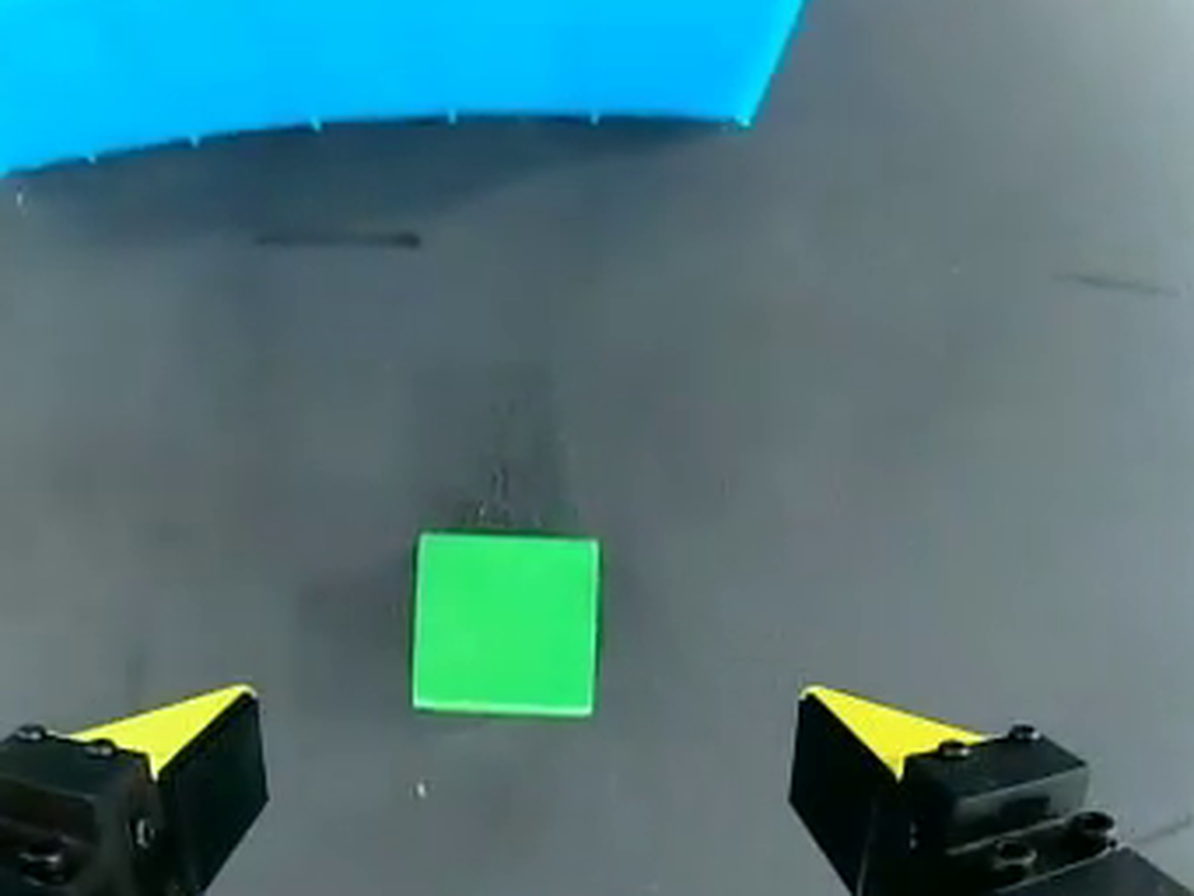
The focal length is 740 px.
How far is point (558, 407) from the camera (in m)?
0.149
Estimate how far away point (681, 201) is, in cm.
16.0
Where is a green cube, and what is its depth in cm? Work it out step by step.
Position in the image: (505, 603)
Opposite edges: (414, 620), (596, 628)
Span in the image = sqrt((596 - 414)**2 + (628 - 620)**2) = 182 px
Physical span ~ 2.9 cm
Depth = focal length * physical span / span in the image = 740 * 2.9 / 182 = 11.8 cm
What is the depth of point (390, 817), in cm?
13.2
